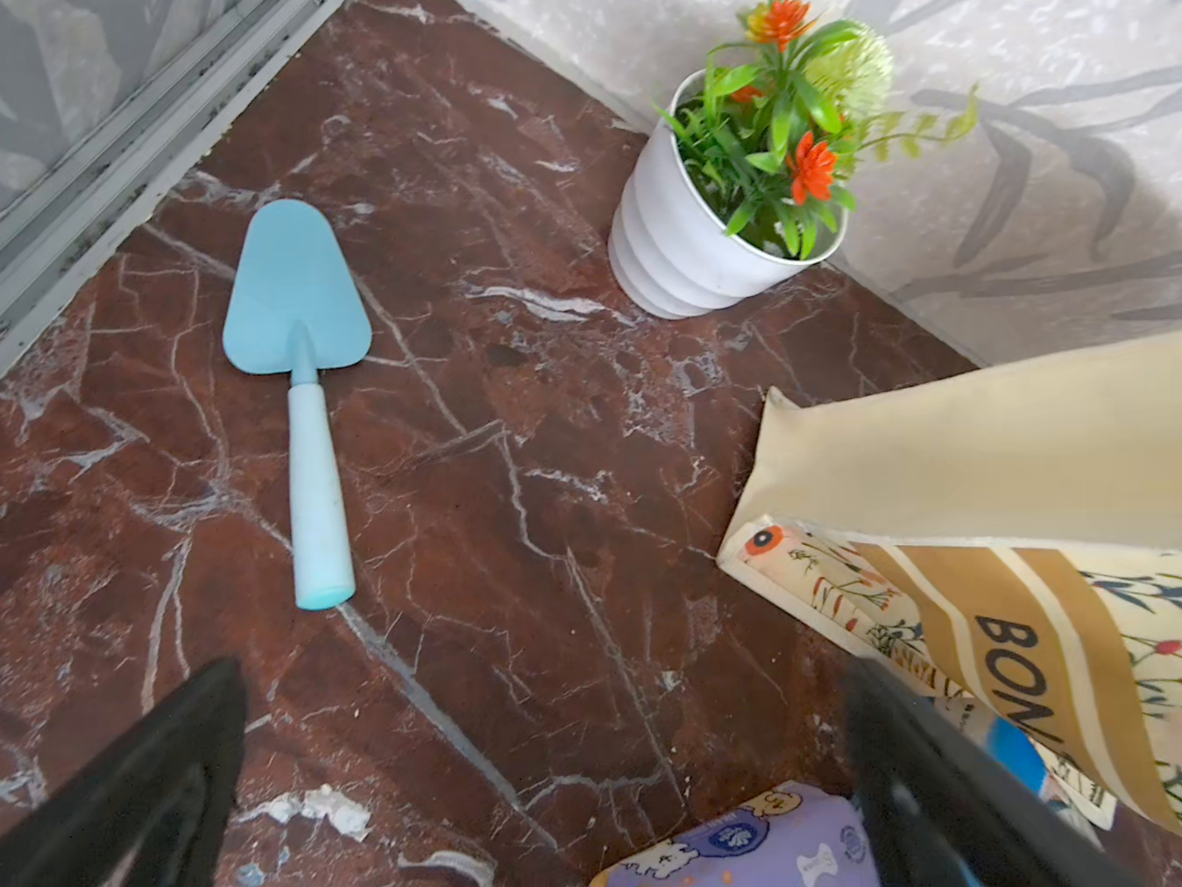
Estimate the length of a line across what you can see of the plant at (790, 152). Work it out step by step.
Actual span: about 14.4 cm
Edge pixels: (727, 233), (880, 38)
Apparent span = sqrt((880 - 727)^2 + (233 - 38)^2) = 248 px
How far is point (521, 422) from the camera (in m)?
0.361
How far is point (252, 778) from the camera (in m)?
0.255
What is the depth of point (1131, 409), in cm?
25.3
